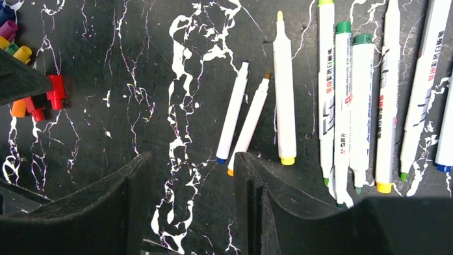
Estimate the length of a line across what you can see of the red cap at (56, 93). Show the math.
True size ≈ 3.4 cm
Endpoints: (56, 75), (56, 109)
Size in pixels = 109 − 75 = 34 px
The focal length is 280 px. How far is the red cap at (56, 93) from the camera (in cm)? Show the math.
Distance from the camera = focal length × true size ÷ size in pixels = 280 × 3.4 ÷ 34 = 28.0 cm
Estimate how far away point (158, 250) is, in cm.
28.2
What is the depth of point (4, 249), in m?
0.045
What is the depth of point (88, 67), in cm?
27.0
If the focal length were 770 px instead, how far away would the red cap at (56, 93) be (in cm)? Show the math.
Distance from the camera = focal length × true size ÷ size in pixels = 770 × 3.4 ÷ 34 = 77.0 cm
